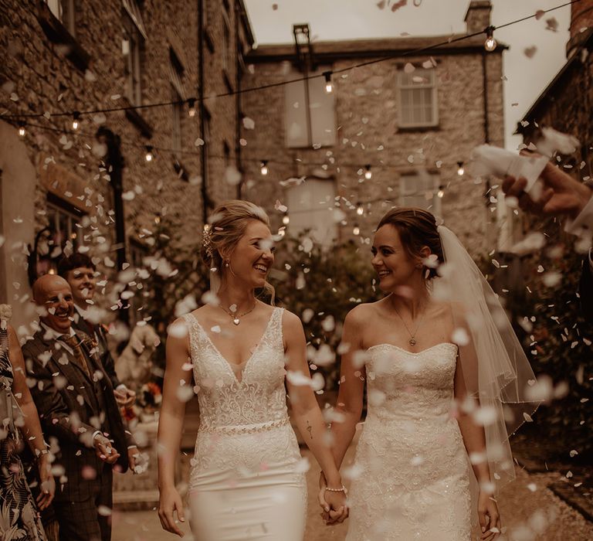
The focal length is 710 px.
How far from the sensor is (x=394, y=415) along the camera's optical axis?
326cm

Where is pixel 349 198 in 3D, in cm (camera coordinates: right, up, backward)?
(133, 182, -1777)

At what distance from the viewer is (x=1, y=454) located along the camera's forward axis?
334 centimetres

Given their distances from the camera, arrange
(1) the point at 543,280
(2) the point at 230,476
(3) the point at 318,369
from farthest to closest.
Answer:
(3) the point at 318,369 > (1) the point at 543,280 > (2) the point at 230,476

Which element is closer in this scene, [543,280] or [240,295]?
[240,295]

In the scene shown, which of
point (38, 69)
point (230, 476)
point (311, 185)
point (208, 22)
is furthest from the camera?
point (311, 185)

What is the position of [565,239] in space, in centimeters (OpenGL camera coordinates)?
(307, 36, -806)

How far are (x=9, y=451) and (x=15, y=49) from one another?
11.6 ft

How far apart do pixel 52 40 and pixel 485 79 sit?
13.3 metres

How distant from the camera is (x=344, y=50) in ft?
56.9

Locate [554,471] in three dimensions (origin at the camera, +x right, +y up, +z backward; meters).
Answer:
(2.52, -1.97, -6.91)

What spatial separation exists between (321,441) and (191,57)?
37.5ft

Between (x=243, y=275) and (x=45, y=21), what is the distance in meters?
4.22

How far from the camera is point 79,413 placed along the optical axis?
13.1 feet

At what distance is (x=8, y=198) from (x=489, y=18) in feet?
50.7

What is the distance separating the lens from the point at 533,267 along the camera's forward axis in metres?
9.94

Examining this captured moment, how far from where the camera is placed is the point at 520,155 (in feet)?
5.53

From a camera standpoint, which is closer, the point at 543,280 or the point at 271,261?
the point at 271,261

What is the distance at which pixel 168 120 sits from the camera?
11.3m

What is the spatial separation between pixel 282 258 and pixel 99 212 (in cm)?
447

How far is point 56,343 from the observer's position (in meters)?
4.05

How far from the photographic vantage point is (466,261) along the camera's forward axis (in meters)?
3.48

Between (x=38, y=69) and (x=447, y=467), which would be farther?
(x=38, y=69)
